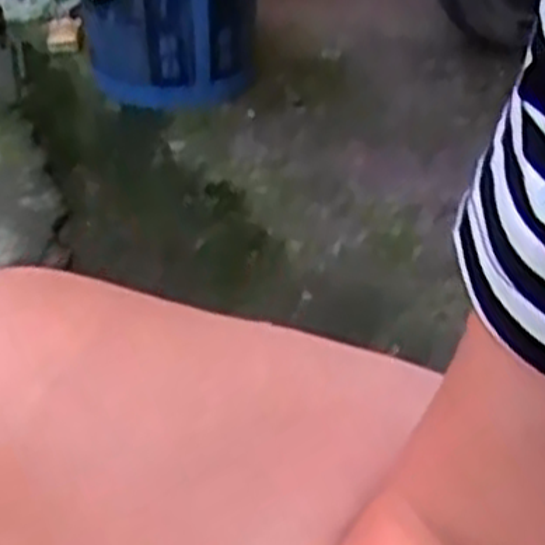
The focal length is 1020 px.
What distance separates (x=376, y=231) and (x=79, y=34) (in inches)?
27.51

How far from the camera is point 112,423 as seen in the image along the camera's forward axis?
13.89 inches

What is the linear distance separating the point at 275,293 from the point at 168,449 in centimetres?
84.7

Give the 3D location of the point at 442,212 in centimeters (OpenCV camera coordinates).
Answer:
(21.6, -7.6, 131.7)

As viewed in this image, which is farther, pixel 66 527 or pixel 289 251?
pixel 289 251

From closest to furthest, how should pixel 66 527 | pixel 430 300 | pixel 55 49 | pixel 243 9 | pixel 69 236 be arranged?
pixel 66 527 → pixel 430 300 → pixel 69 236 → pixel 243 9 → pixel 55 49

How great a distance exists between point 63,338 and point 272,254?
90.7cm

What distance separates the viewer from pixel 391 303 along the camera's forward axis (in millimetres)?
1175

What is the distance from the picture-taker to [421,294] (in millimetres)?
1186

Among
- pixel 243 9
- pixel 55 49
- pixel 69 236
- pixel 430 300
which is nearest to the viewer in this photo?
pixel 430 300

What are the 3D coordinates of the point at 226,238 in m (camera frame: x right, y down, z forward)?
(-0.058, -0.042, 1.290)

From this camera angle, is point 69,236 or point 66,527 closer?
point 66,527

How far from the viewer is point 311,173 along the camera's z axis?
4.640 ft

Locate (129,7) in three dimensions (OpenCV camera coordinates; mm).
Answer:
(-197, -364, 1428)

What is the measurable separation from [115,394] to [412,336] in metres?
0.81

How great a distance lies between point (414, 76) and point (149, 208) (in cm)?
54.2

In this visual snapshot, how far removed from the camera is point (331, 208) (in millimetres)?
1340

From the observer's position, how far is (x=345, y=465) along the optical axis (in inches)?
14.68

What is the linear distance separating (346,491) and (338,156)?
1.11m

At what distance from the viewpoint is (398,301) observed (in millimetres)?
1177

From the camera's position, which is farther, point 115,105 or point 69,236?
point 115,105

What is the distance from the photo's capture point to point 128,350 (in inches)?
14.64

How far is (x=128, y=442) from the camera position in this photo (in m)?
0.35
